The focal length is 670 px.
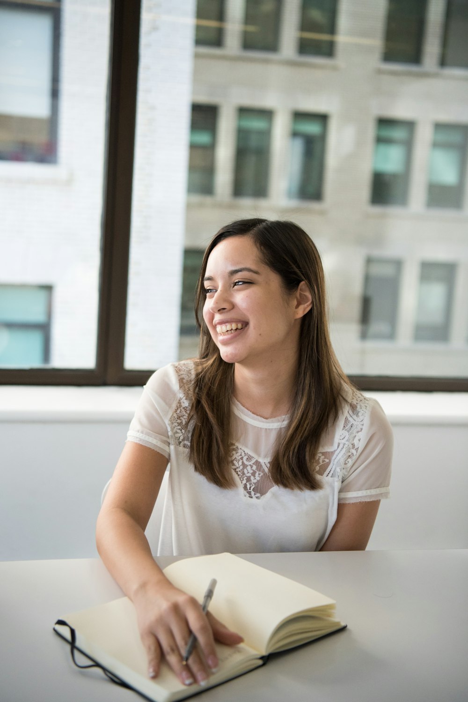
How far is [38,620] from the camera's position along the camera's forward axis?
97 cm

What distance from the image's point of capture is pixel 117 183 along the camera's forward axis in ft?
8.79

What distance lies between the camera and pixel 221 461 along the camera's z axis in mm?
1451

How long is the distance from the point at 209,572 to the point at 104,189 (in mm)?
1965

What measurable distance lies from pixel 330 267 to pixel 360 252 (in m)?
0.15

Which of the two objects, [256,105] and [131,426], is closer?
[131,426]

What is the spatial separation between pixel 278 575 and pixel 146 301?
1.90 m

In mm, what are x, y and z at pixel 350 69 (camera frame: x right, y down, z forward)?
(501, -1214, 2887)

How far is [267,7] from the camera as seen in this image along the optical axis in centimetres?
275

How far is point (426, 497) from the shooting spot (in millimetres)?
2717

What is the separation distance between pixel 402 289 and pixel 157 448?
1946 mm

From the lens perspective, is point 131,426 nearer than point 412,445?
Yes

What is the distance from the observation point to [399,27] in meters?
2.91

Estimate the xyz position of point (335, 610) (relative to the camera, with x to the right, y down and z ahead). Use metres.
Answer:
(0.16, 0.41, 1.05)

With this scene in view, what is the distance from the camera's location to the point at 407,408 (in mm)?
2773

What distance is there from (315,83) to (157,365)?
4.52ft

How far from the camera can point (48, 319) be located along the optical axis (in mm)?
2738

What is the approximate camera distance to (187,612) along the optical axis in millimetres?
894

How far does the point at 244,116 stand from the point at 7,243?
1111 millimetres

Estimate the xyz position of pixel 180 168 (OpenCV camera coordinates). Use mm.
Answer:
(-223, -759, 2787)

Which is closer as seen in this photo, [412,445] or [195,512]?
[195,512]
